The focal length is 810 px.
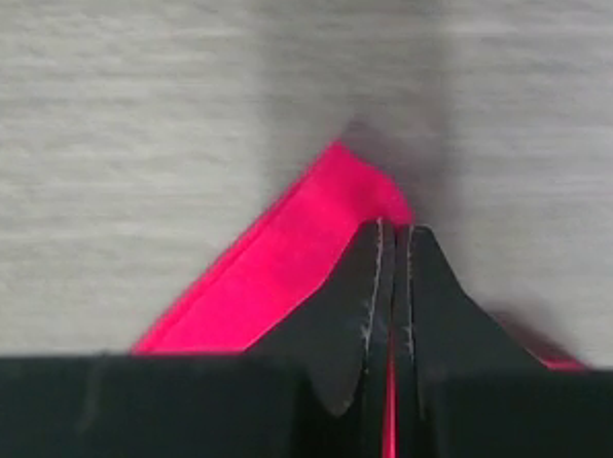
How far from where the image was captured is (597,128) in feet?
0.47

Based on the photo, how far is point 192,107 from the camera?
0.515ft

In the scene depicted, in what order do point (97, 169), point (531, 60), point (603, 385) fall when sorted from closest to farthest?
point (603, 385), point (531, 60), point (97, 169)

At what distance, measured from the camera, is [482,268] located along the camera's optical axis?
0.16 meters

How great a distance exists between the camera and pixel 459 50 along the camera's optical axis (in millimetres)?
142

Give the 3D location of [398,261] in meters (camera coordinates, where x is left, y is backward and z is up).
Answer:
(-0.014, -0.123, -0.005)

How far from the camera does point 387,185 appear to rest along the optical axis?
0.509ft

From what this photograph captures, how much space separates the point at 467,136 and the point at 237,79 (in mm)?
45

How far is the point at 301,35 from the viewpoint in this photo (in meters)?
0.15

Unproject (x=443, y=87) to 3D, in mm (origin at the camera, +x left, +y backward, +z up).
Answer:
(-25, -146, 26)

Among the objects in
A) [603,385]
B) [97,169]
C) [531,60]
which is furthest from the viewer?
[97,169]

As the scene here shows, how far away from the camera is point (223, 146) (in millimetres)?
159

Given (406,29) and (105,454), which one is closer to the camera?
(105,454)

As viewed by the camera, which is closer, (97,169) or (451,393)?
(451,393)

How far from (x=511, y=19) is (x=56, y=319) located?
0.378 feet

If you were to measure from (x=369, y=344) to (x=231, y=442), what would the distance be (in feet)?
0.18

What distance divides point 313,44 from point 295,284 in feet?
0.16

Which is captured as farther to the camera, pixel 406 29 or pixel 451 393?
pixel 406 29

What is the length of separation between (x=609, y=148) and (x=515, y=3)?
0.108ft

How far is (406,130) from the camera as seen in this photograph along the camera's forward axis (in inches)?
5.93

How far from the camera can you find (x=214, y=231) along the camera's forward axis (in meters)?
0.17

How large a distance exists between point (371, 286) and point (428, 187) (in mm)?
50

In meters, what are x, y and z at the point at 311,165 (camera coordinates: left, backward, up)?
(-0.001, -0.157, 0.013)
